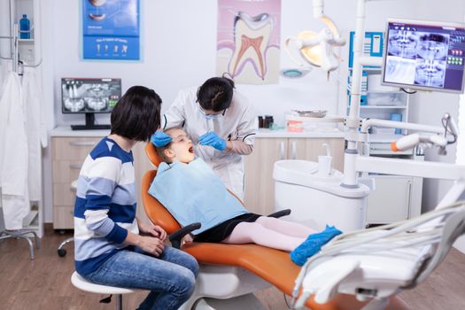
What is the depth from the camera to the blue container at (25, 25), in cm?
371.7
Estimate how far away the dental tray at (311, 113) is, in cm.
245.3
